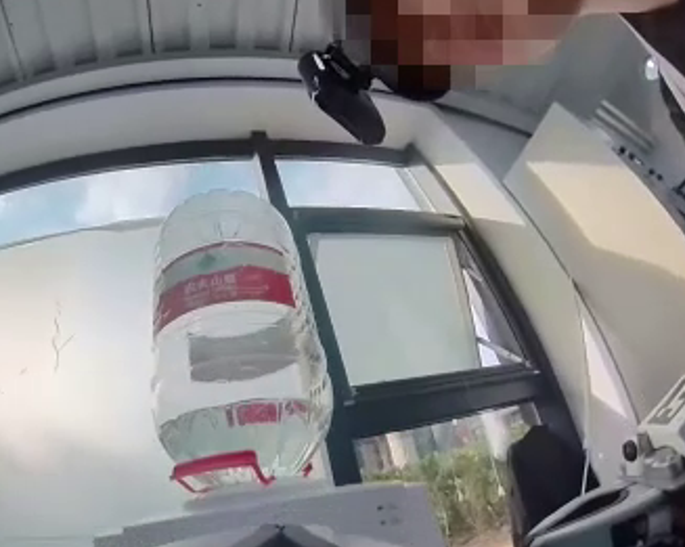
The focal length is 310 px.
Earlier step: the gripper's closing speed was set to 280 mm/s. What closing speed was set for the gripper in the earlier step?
The gripper's closing speed was set to 280 mm/s.
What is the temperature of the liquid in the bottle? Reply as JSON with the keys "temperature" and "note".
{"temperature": null, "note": "The temperature can't be told from the photo."}
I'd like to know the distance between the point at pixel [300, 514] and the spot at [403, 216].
~142.2 cm
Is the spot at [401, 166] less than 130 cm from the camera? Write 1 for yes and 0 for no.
0
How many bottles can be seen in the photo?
Just one
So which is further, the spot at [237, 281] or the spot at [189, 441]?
the spot at [237, 281]
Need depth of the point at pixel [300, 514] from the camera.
~19.1 cm
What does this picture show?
A large clear plastic water bottle with a red label and a red handle stands in front of dark-framed windows, with some greenery visible outside.
